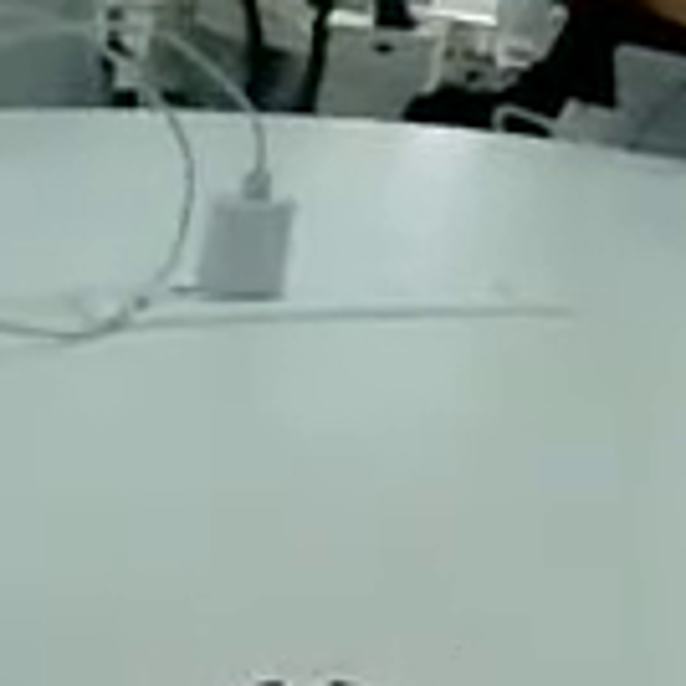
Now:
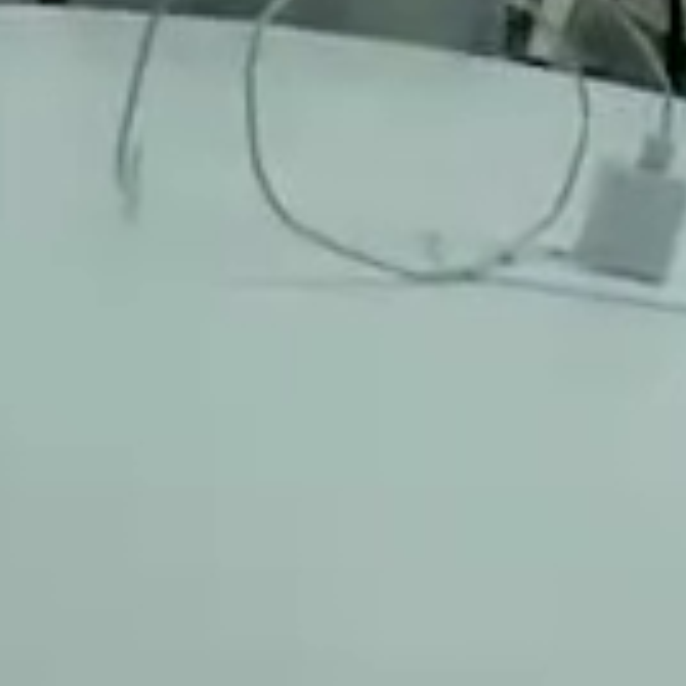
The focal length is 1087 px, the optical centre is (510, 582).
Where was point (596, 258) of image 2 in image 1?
[219, 287]
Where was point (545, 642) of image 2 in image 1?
[254, 613]
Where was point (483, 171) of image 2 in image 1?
[109, 224]
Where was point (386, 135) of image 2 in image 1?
[13, 204]
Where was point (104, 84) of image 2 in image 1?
out of view
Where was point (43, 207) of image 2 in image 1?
out of view
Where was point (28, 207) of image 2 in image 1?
out of view
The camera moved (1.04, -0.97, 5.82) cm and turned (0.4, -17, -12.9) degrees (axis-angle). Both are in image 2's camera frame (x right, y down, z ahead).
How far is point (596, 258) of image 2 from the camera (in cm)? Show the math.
Match in image 1: (219, 287)
Lens distortion: too large to triangulate
Depth ≈ 49.6 cm
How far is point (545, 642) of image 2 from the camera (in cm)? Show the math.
Match in image 1: (254, 613)
Lens distortion: small
Without the rotation = (254, 613) rotated by (-0.4, 17, 12.9) degrees = (577, 599)
Disparity in y = 599 − 642 = -43 px
Pixels from centre = 599 − 582 = 17 px
Depth = (focal length × move down − pixels from centre × move ahead) / disparity = (1087 × (-0.97) − 17 × 5.82) / (-43) = (-1054.39 − 98.94) / (-43) = -1153.33 / (-43) = 26.8 cm
